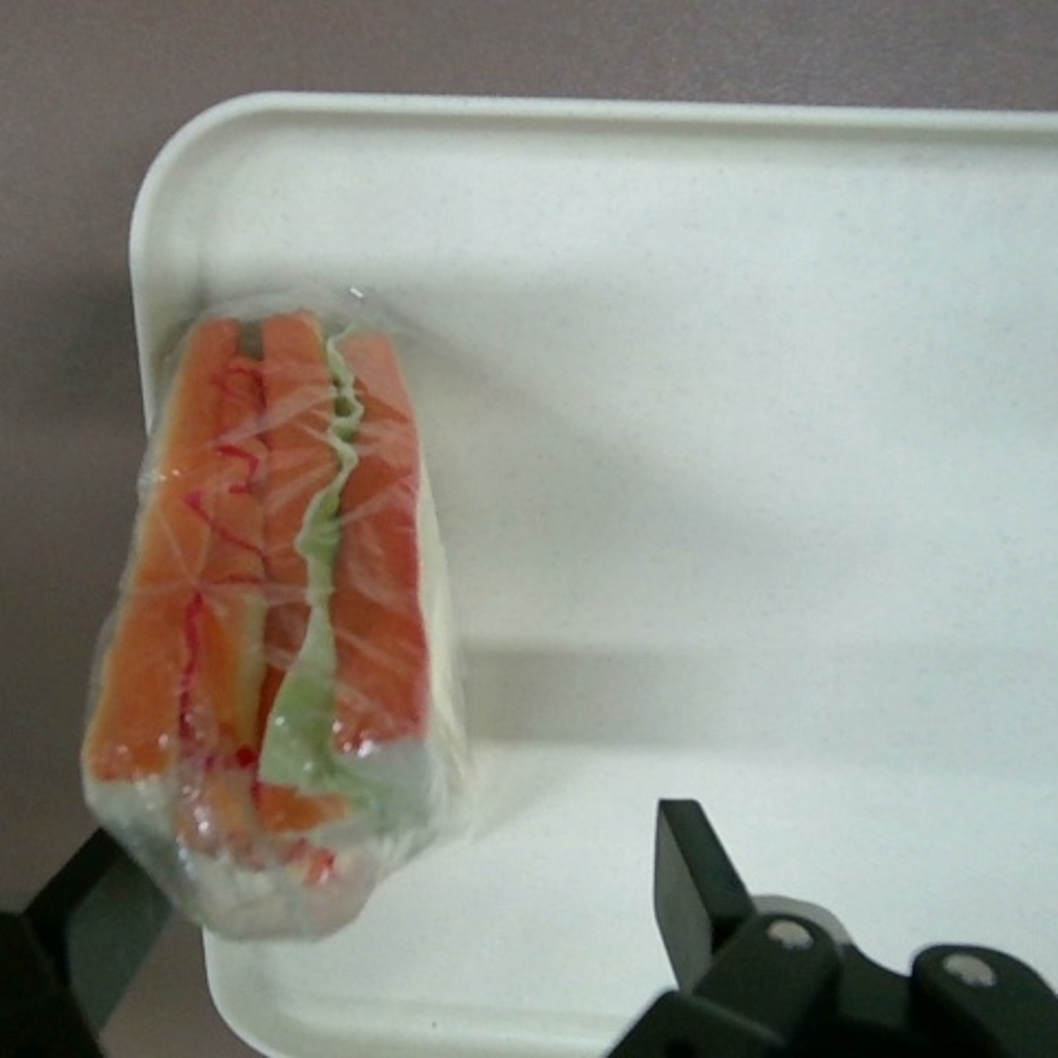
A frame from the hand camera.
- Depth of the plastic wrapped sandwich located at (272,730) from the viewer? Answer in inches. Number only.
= 4.7
